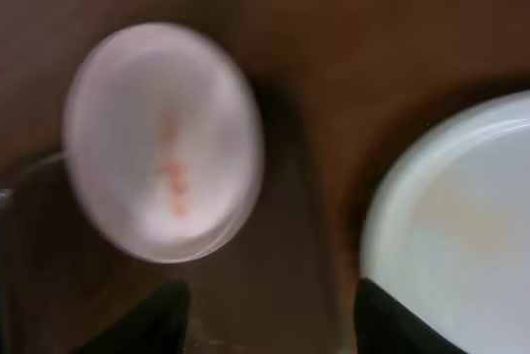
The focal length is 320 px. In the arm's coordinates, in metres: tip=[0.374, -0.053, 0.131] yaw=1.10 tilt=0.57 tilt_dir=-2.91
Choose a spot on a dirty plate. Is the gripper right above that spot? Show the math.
Dirty plate: at (473, 247)
Going straight down, the gripper lands at: (347, 225)
Gap right in the picture ≈ 0.076 m
Gap up in the picture ≈ -0.008 m
Picture right, in the arm's axes = (cos(yaw), sin(yaw)) = (cos(1.10), sin(1.10)) = (0.454, 0.891)
Picture up, in the arm's axes = (-sin(yaw), cos(yaw)) = (-0.891, 0.454)
Move = gap right × picture right + gap up × picture up = 0.076 × (0.454, 0.891) + (-0.008) × (-0.891, 0.454) = (0.042, 0.064) m
New position = tip + move = (0.374, -0.053) + (0.042, 0.064) = (0.416, 0.011) m
Distance to move = √(0.042² + 0.064²) = 0.077 m
Lined up (within 0.02 m)? 0.077 ≥ 0.02, so no
